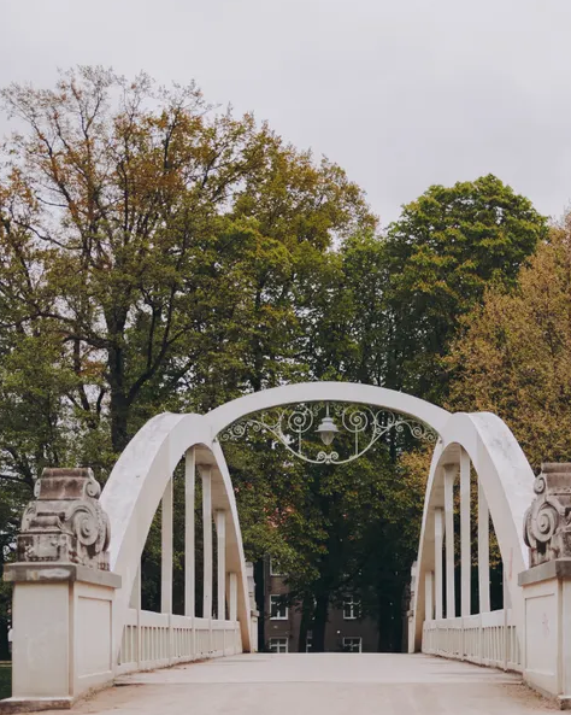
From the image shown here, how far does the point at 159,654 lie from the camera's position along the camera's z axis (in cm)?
1416

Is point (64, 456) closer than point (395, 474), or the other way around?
point (64, 456)

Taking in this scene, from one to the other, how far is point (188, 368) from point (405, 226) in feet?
30.1

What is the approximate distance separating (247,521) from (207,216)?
20.2ft

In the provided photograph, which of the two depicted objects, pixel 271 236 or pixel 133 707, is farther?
pixel 271 236

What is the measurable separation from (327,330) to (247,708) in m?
27.2

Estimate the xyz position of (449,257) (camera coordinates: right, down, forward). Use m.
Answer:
(3.99, -2.43, 32.91)

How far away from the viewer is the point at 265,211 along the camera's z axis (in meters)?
32.9

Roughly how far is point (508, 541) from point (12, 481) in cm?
1481

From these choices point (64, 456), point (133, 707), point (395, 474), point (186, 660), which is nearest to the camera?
point (133, 707)

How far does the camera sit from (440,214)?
112ft

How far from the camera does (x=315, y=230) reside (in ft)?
114

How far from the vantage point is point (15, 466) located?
24972mm

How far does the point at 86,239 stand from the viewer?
87.5 ft

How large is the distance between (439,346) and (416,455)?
640cm

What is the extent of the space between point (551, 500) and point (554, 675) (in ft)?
3.99

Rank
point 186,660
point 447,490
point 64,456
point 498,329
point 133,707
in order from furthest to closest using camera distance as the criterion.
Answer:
point 498,329 → point 64,456 → point 447,490 → point 186,660 → point 133,707

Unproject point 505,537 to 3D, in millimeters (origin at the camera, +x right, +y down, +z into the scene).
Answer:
(1984, 1620, 12206)

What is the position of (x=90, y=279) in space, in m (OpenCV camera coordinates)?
(-3.69, -1.49, 25.86)

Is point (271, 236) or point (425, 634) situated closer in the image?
point (425, 634)

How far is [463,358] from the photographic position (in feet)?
102

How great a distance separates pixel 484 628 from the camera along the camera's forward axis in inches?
582

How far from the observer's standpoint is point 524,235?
33.5 m
